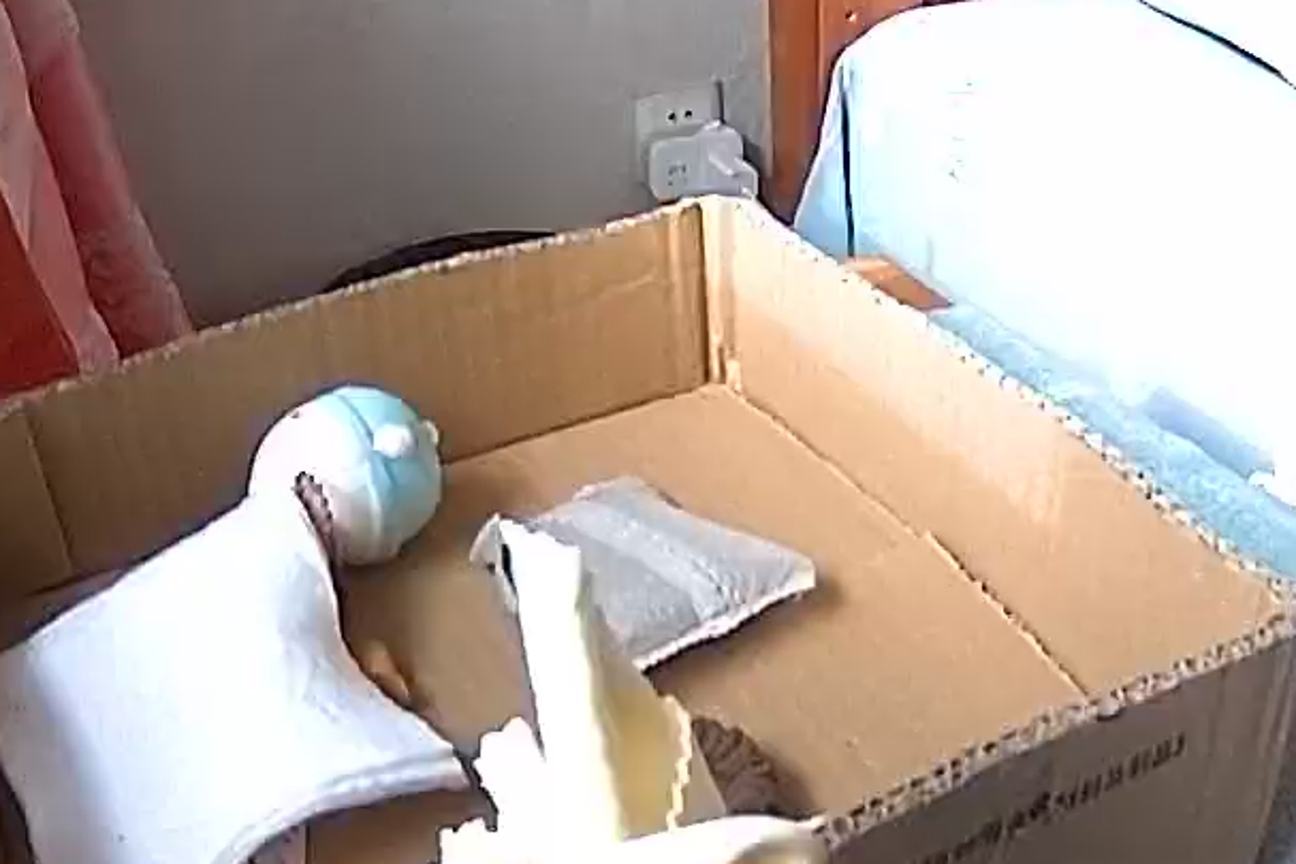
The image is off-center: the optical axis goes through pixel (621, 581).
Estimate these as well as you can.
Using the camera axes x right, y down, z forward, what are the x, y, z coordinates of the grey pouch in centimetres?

(1.5, -0.9, 36.9)

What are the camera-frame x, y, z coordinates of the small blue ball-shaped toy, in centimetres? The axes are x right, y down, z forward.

(-5.9, -3.4, 39.6)

